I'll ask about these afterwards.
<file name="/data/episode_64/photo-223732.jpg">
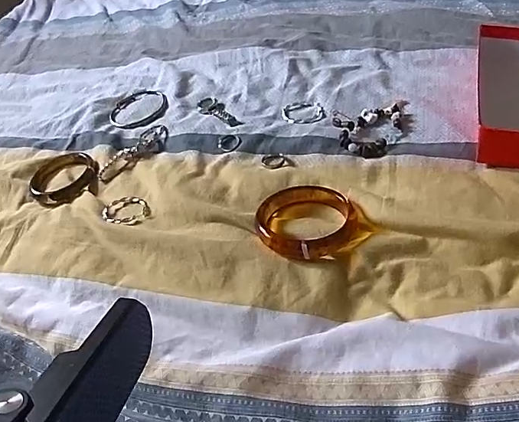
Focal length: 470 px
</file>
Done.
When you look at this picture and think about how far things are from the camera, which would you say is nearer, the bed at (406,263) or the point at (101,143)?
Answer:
The bed at (406,263).
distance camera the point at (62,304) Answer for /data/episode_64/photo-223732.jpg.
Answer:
Approx. 33.9cm.
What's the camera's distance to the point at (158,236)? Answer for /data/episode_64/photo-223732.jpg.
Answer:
Approx. 35.8cm.
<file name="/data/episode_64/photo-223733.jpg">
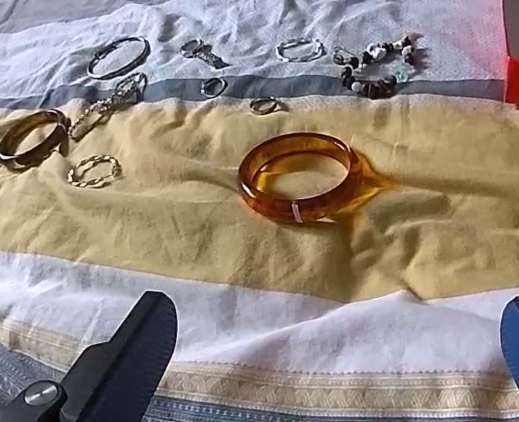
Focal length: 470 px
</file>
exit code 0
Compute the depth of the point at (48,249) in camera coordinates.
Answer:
Approx. 29.5cm.
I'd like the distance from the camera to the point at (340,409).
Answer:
Approx. 18.7cm.
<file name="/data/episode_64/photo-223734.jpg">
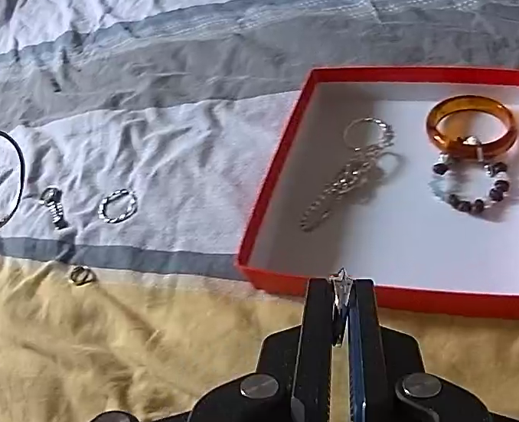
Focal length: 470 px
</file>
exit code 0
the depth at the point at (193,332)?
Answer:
Approx. 33.9cm.
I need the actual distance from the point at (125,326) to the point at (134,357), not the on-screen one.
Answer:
Approx. 3.0cm.
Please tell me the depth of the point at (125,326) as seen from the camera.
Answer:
Approx. 36.3cm.
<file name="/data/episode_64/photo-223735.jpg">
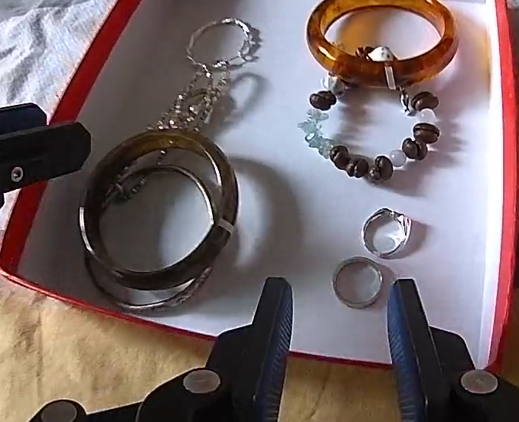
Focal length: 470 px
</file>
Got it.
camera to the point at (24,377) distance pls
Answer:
Approx. 19.4cm.
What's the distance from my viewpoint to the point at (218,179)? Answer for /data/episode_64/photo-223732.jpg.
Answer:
Approx. 41.3cm.
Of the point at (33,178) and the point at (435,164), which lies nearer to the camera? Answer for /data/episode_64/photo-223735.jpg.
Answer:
The point at (33,178).
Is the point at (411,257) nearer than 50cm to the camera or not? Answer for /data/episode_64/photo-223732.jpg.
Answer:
Yep.
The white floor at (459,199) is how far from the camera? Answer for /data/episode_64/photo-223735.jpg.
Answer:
Approx. 18.4cm.
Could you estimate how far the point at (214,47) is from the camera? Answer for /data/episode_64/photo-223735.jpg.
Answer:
Approx. 25.6cm.
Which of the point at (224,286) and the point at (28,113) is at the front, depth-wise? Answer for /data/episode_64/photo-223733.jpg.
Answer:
The point at (224,286).
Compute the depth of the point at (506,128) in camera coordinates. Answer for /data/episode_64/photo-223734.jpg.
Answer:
Approx. 34.8cm.
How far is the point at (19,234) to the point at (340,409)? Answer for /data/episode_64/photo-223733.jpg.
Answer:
Approx. 25.3cm.
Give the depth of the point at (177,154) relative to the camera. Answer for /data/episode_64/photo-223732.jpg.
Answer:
Approx. 45.6cm.
